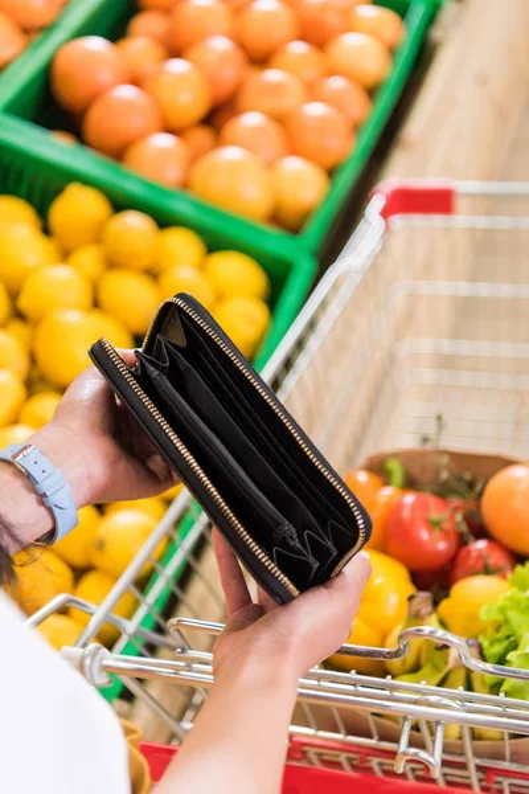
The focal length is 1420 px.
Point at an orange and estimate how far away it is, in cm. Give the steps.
Location: (234, 181)
Endpoints: (195, 163), (273, 203)
Size in the image = √((273 - 195)² + (203 - 163)²) = 88 px
True size ≈ 9.4 cm
Depth = focal length × true size / size in the image = 1420 × 9.4 / 88 = 151.7 cm
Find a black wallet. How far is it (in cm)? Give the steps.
Location: (238, 450)
Endpoints: (148, 334), (333, 574)
Size in the image = √((333 - 148)² + (574 - 334)²) = 303 px
True size ≈ 18.6 cm
Depth = focal length × true size / size in the image = 1420 × 18.6 / 303 = 87.2 cm
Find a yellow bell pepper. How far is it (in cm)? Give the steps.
Location: (377, 612)
Endpoints: (356, 670), (396, 560)
Size in the image = √((396 - 356)² + (670 - 560)²) = 117 px
True size ≈ 9.1 cm
Depth = focal length × true size / size in the image = 1420 × 9.1 / 117 = 110.4 cm
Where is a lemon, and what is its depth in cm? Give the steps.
Location: (95, 597)
Endpoints: (86, 573), (118, 637)
Size in the image = √((118 - 86)² + (637 - 573)²) = 72 px
True size ≈ 6.3 cm
Depth = focal length × true size / size in the image = 1420 × 6.3 / 72 = 124.2 cm
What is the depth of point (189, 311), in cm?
90.0
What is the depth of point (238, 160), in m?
1.532
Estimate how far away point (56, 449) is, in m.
0.965
